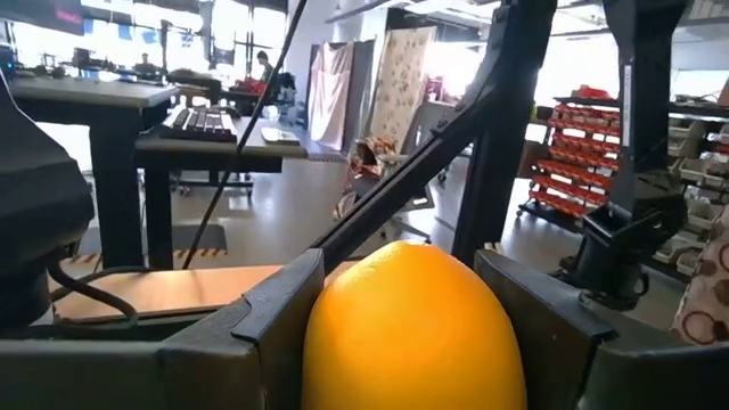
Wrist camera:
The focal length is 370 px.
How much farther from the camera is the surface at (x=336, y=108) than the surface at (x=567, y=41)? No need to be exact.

About 1514 millimeters

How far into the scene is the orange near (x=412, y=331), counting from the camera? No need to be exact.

About 71 millimeters

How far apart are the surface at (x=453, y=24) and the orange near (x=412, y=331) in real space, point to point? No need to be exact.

About 5214 millimeters

